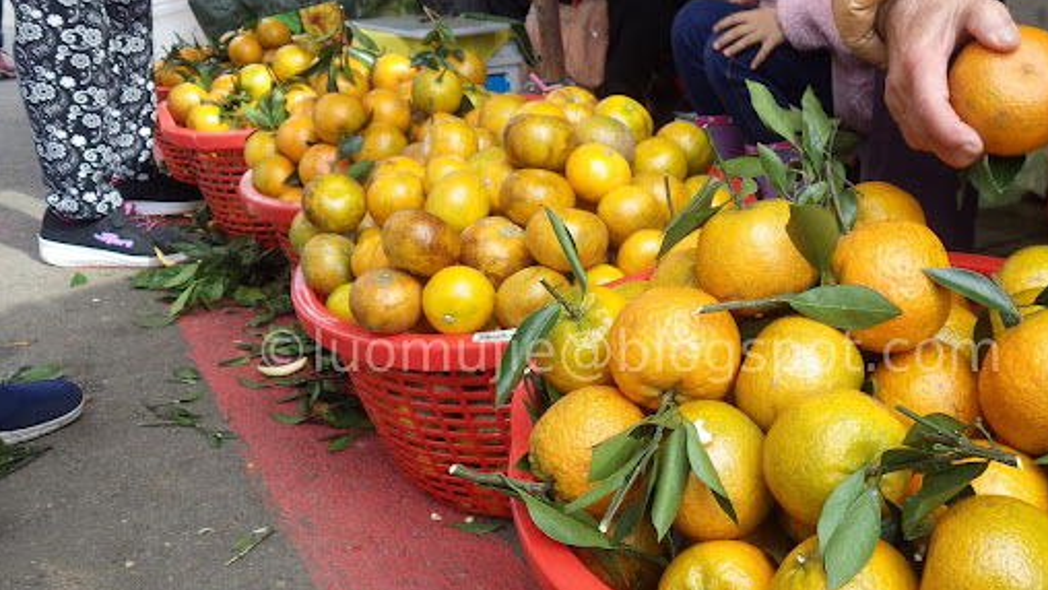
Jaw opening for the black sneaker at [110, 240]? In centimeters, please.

9

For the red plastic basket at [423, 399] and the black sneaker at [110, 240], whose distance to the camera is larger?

black sneaker

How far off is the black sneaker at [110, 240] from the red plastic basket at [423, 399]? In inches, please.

38

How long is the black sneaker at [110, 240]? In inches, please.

9

